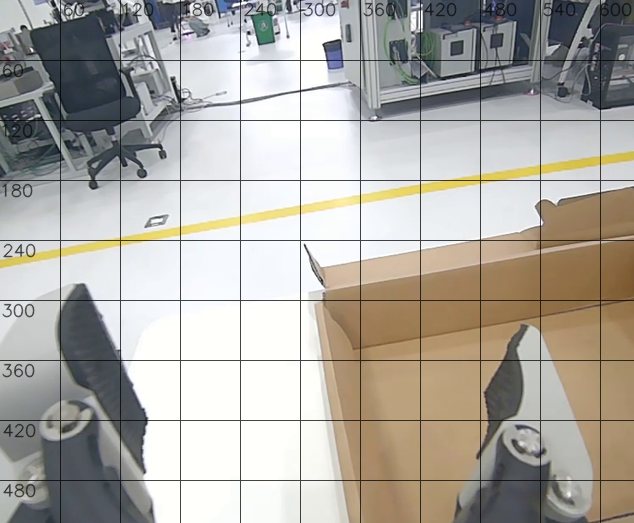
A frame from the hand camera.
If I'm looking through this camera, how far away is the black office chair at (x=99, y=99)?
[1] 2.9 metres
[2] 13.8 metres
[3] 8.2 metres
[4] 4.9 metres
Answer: [1] 2.9 metres
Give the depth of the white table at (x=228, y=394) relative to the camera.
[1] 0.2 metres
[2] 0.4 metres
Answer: [2] 0.4 metres
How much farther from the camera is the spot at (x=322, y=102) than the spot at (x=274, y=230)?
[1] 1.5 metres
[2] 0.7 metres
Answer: [1] 1.5 metres
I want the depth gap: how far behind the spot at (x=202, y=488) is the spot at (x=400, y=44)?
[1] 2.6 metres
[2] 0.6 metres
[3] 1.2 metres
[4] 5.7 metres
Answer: [1] 2.6 metres
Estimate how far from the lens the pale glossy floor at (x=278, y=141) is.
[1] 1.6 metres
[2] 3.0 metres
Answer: [2] 3.0 metres
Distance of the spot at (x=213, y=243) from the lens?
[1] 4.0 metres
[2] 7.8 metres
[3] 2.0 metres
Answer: [3] 2.0 metres
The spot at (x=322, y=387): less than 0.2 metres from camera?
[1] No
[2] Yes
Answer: [1] No
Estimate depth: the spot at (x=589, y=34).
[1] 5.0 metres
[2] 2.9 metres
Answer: [2] 2.9 metres
